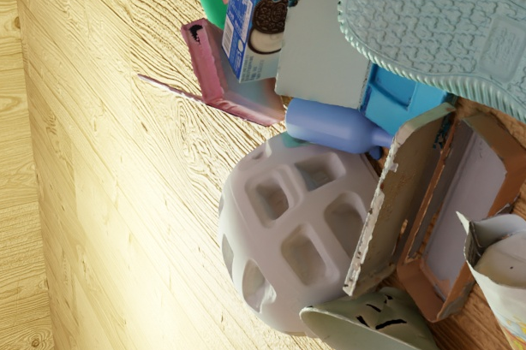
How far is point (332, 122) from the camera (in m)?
0.778
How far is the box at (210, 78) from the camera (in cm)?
90.3
